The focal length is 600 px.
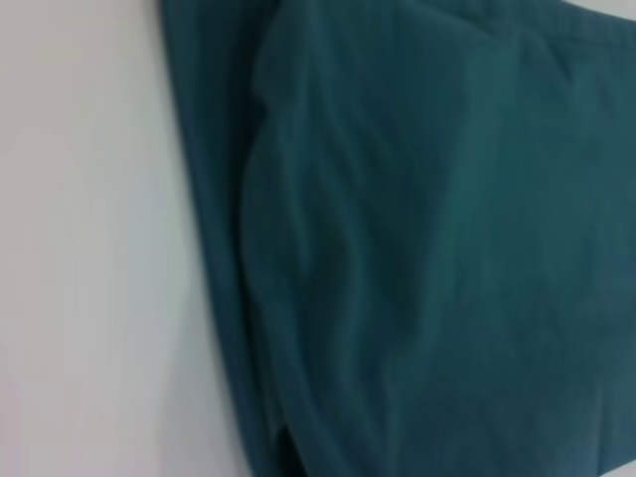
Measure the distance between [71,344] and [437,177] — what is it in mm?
148

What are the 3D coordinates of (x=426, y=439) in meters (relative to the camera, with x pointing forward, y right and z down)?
(0.218, 0.041, 0.071)

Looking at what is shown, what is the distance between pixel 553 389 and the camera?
0.263 m

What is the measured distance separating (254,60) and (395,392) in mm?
129

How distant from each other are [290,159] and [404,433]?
4.07 inches

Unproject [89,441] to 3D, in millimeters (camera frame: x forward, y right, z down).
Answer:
(168, -61, 55)

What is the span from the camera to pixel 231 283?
0.646 ft

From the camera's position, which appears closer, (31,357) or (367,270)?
(31,357)

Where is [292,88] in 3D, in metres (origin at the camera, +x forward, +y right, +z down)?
(0.209, -0.007, -0.053)

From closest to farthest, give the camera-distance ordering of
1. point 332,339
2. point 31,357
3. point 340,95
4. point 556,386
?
point 31,357 < point 332,339 < point 340,95 < point 556,386

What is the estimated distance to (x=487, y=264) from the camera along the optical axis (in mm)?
262

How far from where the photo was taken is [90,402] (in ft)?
0.560

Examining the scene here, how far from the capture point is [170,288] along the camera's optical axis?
0.190 m

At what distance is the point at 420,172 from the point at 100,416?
0.474ft

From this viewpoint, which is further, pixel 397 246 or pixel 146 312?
pixel 397 246

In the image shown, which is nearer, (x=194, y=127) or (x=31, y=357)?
(x=31, y=357)

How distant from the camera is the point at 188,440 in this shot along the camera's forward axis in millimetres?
183

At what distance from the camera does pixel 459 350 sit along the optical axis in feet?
0.781

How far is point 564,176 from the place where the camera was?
0.317m

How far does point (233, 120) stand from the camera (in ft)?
0.696

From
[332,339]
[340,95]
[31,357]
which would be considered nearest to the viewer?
[31,357]

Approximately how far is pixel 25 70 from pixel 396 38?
0.141 metres

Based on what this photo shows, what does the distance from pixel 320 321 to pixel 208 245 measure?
1.74 inches
